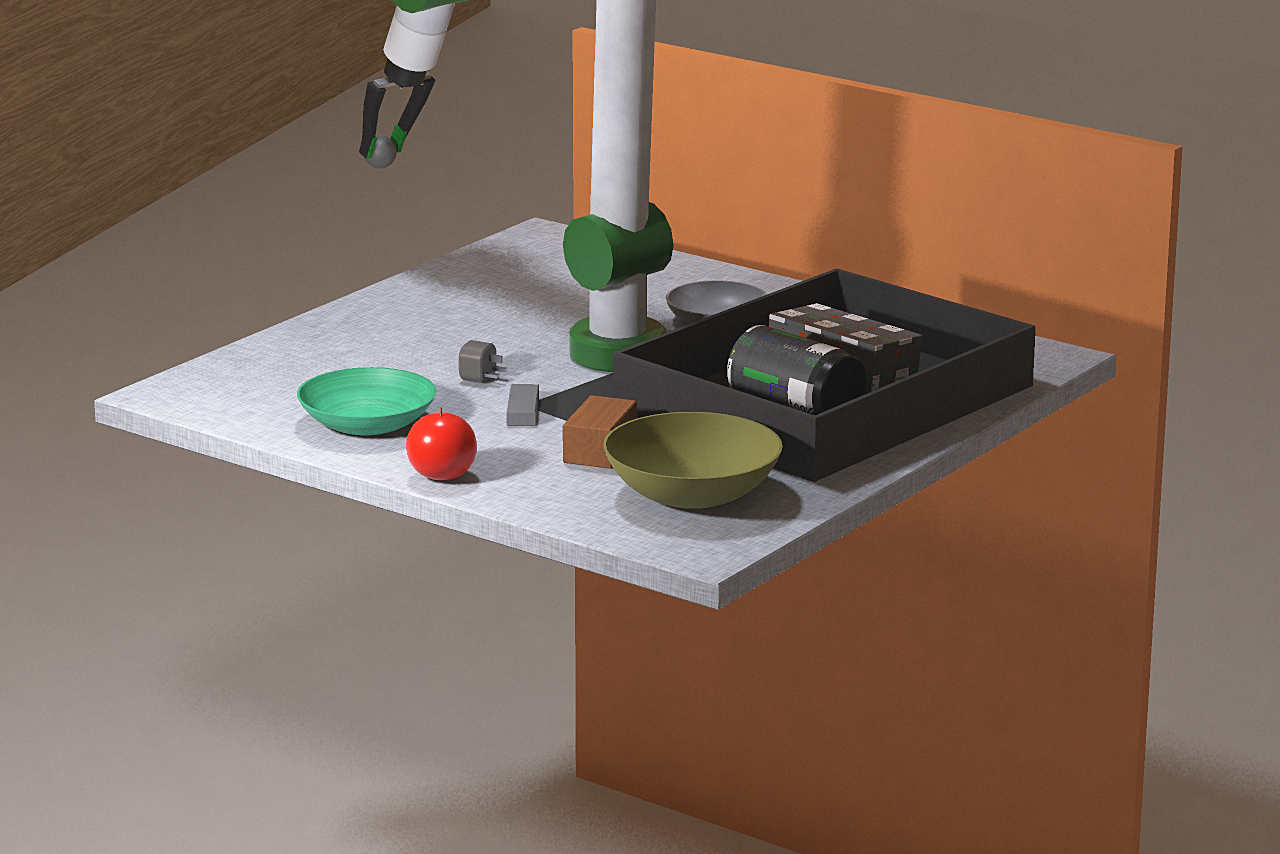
1. Check which of the surface at [563, 220] and the block at [522, 405] is farther from the camera.
The surface at [563, 220].
2. What's the z-distance of the charger at [479, 362] from the camera (m)?
4.16 m.
3. Guess how far the bowl at [692, 457] is from the lens. (Unit: m)
3.93 m.
